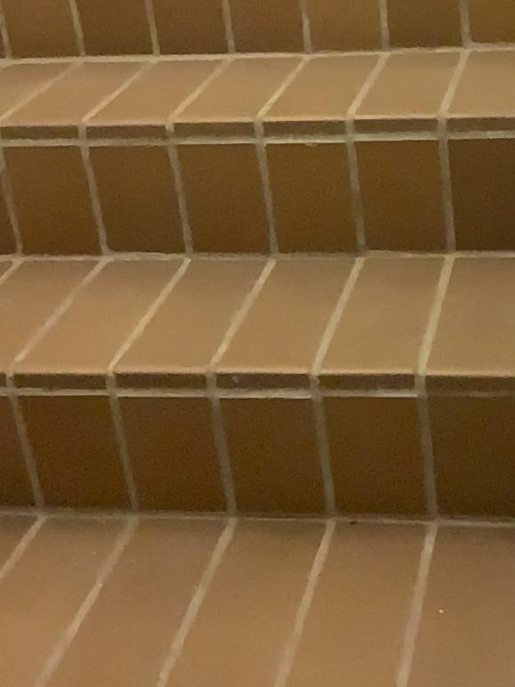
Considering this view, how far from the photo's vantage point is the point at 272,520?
1.52 metres

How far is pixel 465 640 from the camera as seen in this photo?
131cm

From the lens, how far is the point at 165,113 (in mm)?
1683

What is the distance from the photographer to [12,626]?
141cm

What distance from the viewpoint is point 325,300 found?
5.17ft

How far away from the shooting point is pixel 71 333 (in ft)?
5.15

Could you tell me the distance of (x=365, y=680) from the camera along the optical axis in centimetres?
129

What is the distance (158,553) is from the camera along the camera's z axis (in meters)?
1.50
